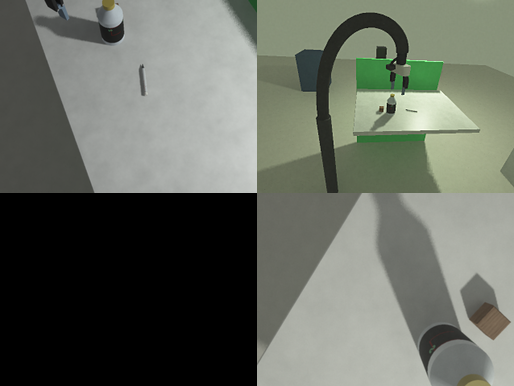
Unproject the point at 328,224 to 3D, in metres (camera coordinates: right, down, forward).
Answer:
(-0.228, -0.259, 1.103)

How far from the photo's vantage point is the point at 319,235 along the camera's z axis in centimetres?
110.7

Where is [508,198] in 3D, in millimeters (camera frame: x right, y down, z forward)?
(163, -120, 356)

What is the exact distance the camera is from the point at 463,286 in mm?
366

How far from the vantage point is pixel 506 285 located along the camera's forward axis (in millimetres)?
366

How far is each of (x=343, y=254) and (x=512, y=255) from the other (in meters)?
0.227

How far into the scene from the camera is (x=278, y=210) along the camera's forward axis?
3.605 ft

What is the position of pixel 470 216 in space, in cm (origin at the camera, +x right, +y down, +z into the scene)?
(11.2, -9.7, 35.8)

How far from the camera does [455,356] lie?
0.842ft

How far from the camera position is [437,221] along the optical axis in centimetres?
35.8

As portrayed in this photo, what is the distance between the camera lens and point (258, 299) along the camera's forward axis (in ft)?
3.705

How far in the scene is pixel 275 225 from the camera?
3.621 feet

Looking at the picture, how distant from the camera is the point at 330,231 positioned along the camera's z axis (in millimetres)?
1106

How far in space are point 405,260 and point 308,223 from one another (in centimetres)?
84.3
